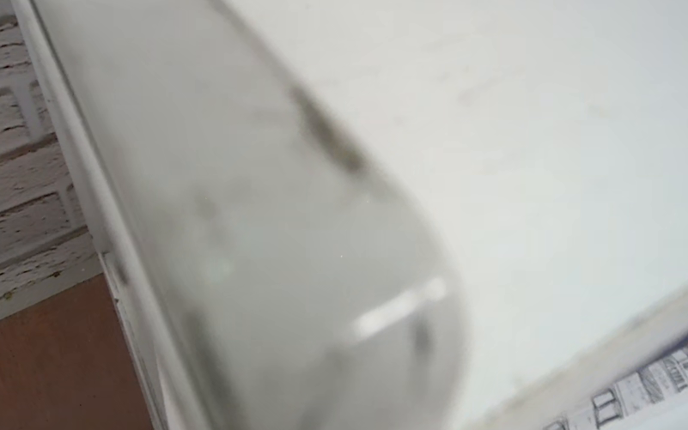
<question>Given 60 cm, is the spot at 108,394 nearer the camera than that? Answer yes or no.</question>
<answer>yes</answer>
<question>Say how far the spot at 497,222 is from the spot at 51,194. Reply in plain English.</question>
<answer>roughly 46.1 cm</answer>
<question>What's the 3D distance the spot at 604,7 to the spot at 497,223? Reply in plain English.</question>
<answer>~5.0 cm</answer>
